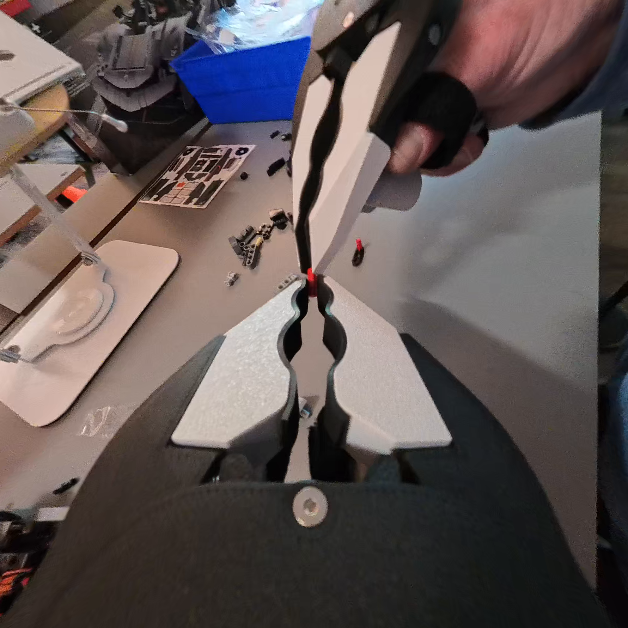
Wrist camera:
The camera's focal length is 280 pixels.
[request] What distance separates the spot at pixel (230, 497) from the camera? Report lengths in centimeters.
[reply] approximately 5 centimeters
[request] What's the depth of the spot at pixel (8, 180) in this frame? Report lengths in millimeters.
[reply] approximately 1557 millimeters
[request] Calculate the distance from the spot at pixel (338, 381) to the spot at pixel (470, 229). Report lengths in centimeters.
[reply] approximately 25 centimeters
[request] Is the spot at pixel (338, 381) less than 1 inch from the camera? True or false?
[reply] false
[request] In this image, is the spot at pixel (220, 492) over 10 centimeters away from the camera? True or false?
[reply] false
